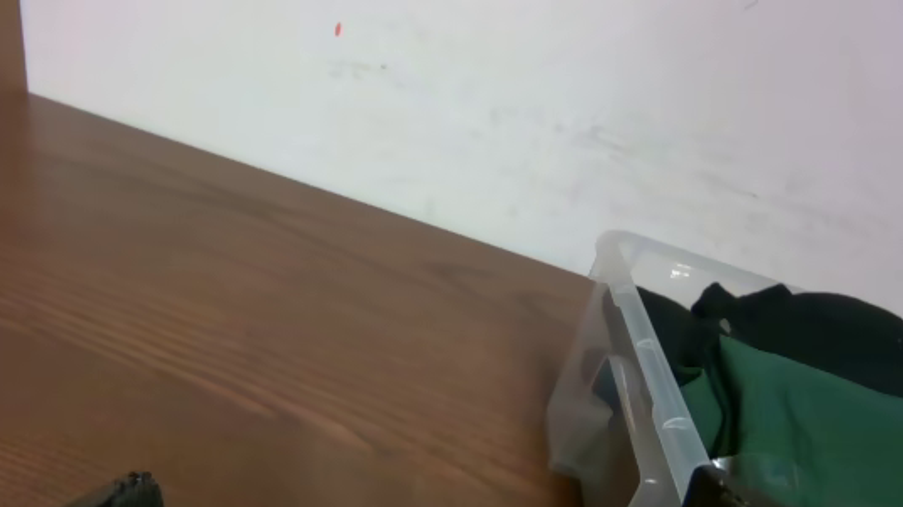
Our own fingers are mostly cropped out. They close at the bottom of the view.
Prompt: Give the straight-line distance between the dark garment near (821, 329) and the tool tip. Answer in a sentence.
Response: The Euclidean distance from the gripper fingertips to the dark garment near (821, 329) is 30.7 cm.

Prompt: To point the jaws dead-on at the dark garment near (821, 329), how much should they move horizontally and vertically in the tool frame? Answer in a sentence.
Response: The in-plane displacement from the gripper axis to the dark garment near (821, 329) amounts to 22.7 cm right and 7.2 cm down.

